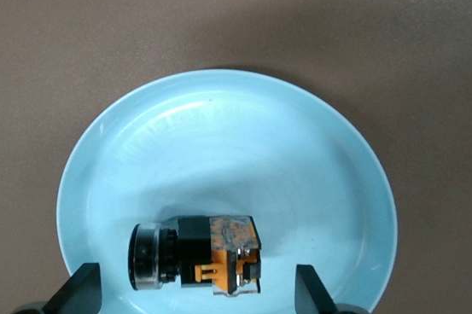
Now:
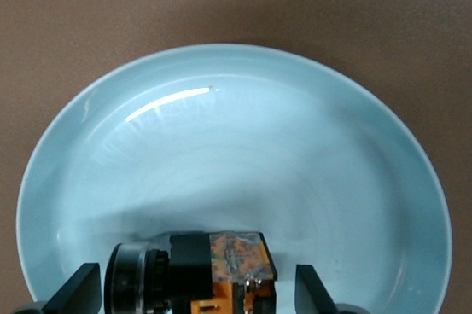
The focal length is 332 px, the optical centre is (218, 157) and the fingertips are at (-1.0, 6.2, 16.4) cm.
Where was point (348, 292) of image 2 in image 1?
[322, 265]
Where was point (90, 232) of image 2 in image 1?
[113, 215]
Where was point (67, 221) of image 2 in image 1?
[95, 207]
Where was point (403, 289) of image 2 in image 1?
[363, 265]
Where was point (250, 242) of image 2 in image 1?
[242, 223]
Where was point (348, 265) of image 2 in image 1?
[321, 243]
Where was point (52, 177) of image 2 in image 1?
[85, 172]
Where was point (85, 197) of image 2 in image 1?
[110, 188]
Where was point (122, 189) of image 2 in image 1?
[140, 181]
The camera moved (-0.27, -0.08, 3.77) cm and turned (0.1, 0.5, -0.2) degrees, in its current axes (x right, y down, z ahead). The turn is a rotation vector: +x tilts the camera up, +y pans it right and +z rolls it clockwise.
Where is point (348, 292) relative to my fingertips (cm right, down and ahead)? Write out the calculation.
Match in image 1: (322, 265)
Lens distortion: small
Without the rotation = (322, 265) rotated by (-0.1, -0.5, 0.2) degrees = (319, 266)
Parallax in x = 319 - 348 = -29 px
Pixels from centre = 319 - 218 = 101 px
Depth = (focal length · move right - pixels from centre · move ahead) / parallax = (332 · (-0.27) - 101 · 3.77) / (-29) = (-89.64 - 380.77) / (-29) = -470.41 / (-29) = 16.2 cm
Right of the camera = (x - centre x) · depth / focal length = (348 - 218) · 16.2 / 332 = 6.3 cm
Down from the camera = (y - centre y) · depth / focal length = (292 - 157) · 16.2 / 332 = 6.6 cm
Offset = (right, down, depth) - fingertips = (6.3, 6.6, 16.2) - (-1.0, 6.2, 16.4) = (7.3, 0.4, -0.2) cm
Between the fingers? no
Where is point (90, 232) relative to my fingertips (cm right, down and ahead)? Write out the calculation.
Match in image 1: (113, 215)
Lens distortion: small
Without the rotation = (113, 215) rotated by (-0.1, -0.5, 0.2) degrees = (110, 215)
Parallax in x = 110 - 90 = 20 px
Pixels from centre = 110 - 218 = -108 px
Depth = (focal length · move right - pixels from centre · move ahead) / parallax = (332 · (-0.27) - (-108) · 3.77) / 20 = (-89.64 - (-407.16)) / 20 = 317.52 / 20 = 15.9 cm
Right of the camera = (x - centre x) · depth / focal length = (90 - 218) · 15.9 / 332 = -6.1 cm
Down from the camera = (y - centre y) · depth / focal length = (232 - 157) · 15.9 / 332 = 3.6 cm
Offset = (right, down, depth) - fingertips = (-6.1, 3.6, 15.9) - (-1.0, 6.2, 16.4) = (-5.1, -2.6, -0.5) cm
Between the fingers? no
